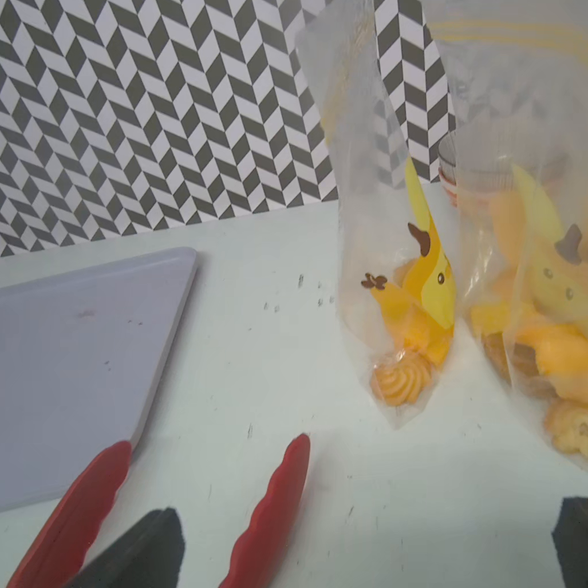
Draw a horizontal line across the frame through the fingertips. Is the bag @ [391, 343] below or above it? The bag @ [391, 343] appears above the fingertips in the frame.
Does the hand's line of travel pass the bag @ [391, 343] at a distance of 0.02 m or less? no
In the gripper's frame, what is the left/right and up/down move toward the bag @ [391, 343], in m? The gripper should go 0.029 m to the right and 0.042 m down.
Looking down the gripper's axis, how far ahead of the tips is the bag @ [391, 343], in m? 0.146 m ahead.
